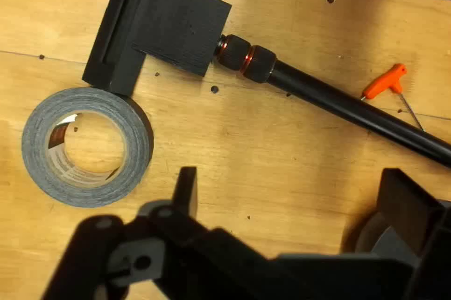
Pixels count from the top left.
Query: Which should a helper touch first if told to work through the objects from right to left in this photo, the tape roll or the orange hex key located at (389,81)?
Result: the orange hex key
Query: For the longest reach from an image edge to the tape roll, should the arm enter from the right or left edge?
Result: right
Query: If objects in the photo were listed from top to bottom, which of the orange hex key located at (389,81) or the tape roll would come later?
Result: the tape roll
